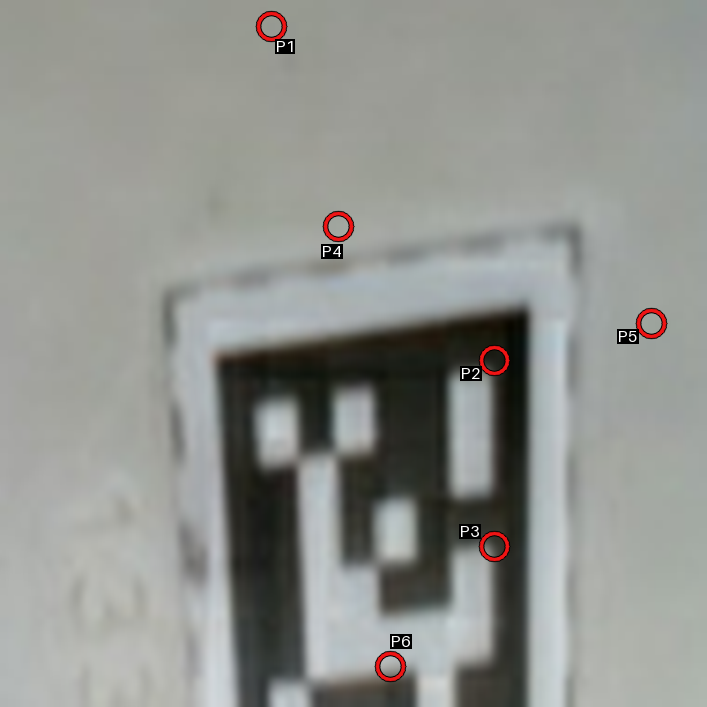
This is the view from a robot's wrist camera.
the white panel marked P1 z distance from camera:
6.9 cm
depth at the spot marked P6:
8.2 cm
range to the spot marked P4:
7.3 cm
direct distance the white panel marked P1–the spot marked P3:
2.5 cm
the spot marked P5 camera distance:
7.6 cm
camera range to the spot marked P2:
7.6 cm
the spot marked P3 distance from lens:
8.0 cm
